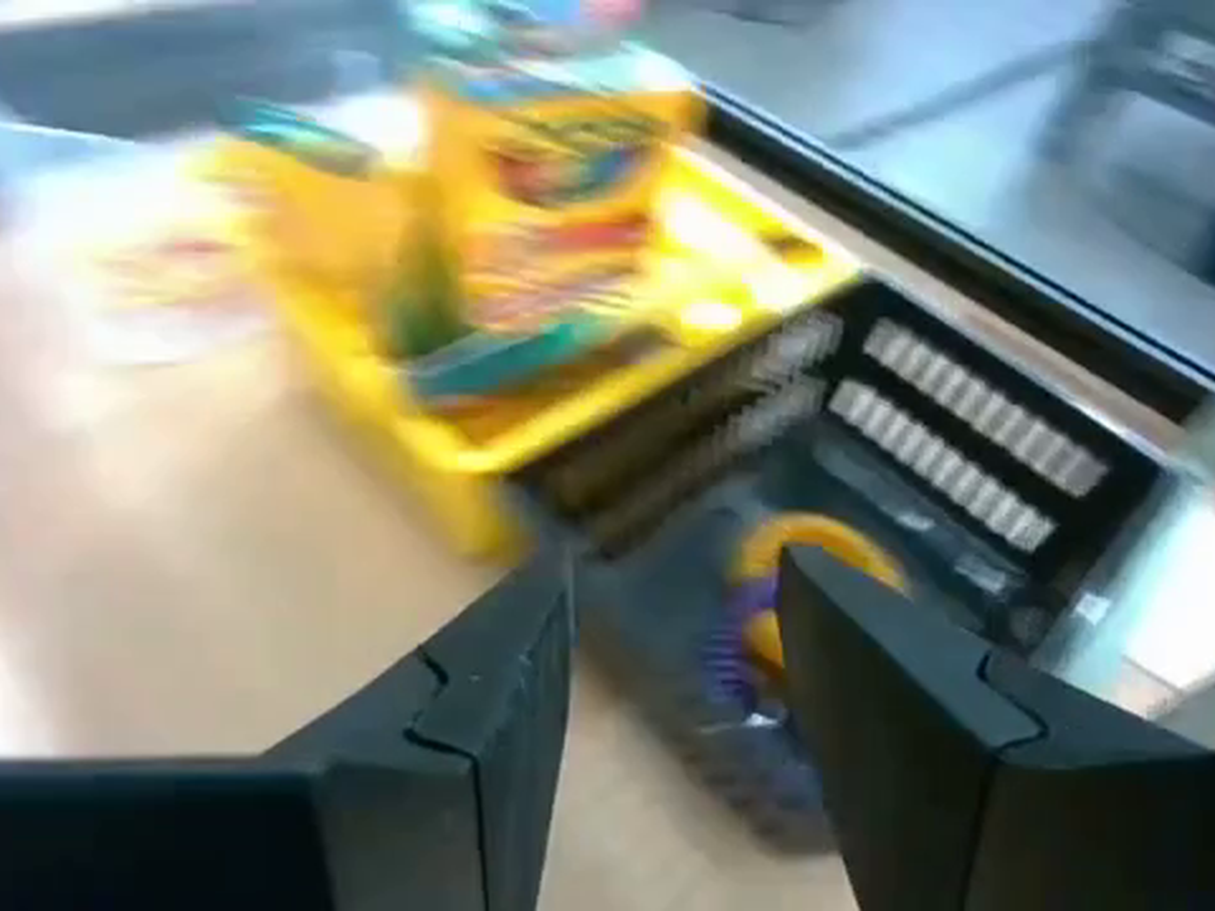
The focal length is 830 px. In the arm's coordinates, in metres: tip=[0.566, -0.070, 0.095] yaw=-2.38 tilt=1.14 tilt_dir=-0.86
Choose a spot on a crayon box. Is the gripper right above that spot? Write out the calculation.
Crayon box: pixel (532, 153)
Where the gripper would land: (612, 853)
Gap right in the image ≈ -0.031 m
Gap up in the image ≈ 0.136 m
Image right, in the arm's axes = (cos(yaw), sin(yaw)) = (cos(-2.38), sin(-2.38)) = (-0.724, -0.690)
Image up, in the arm's axes = (-sin(yaw), cos(yaw)) = (0.690, -0.724)
Move = gap right × image right + gap up × image up = -0.031 × (-0.724, -0.690) + 0.136 × (0.690, -0.724) = (0.116, -0.077) m
Target = tip + move = (0.566, -0.070) + (0.116, -0.077) = (0.682, -0.147) m
Length of the move = √(0.116² + (-0.077)²) = 0.139 m
Lined up (within 0.02 m)? 0.139 ≥ 0.02, so no
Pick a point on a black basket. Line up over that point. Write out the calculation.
Black basket: pixel (922, 482)
Where the gripper would land: (612, 853)
Gap right in the image ≈ 0.101 m
Gap up in the image ≈ 0.118 m
Image right, in the arm's axes = (cos(yaw), sin(yaw)) = (cos(-2.38), sin(-2.38)) = (-0.724, -0.690)
Image up, in the arm's axes = (-sin(yaw), cos(yaw)) = (0.690, -0.724)
Move = gap right × image right + gap up × image up = 0.101 × (-0.724, -0.690) + 0.118 × (0.690, -0.724) = (0.008, -0.155) m
Target = tip + move = (0.566, -0.070) + (0.008, -0.155) = (0.574, -0.225) m
Length of the move = √(0.008² + (-0.155)²) = 0.155 m
Lined up already (within 0.02 m)? 0.155 ≥ 0.02, so no
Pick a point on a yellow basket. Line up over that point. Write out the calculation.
Yellow basket: pixel (545, 355)
Where the gripper would land: (612, 853)
Gap right in the image ≈ -0.023 m
Gap up in the image ≈ 0.091 m
Image right, in the arm's axes = (cos(yaw), sin(yaw)) = (cos(-2.38), sin(-2.38)) = (-0.724, -0.690)
Image up, in the arm's axes = (-sin(yaw), cos(yaw)) = (0.690, -0.724)
Move = gap right × image right + gap up × image up = -0.023 × (-0.724, -0.690) + 0.091 × (0.690, -0.724) = (0.079, -0.050) m
Target = tip + move = (0.566, -0.070) + (0.079, -0.050) = (0.645, -0.120) m
Length of the move = √(0.079² + (-0.050)²) = 0.093 m
Lined up already (within 0.02 m)? 0.093 ≥ 0.02, so no
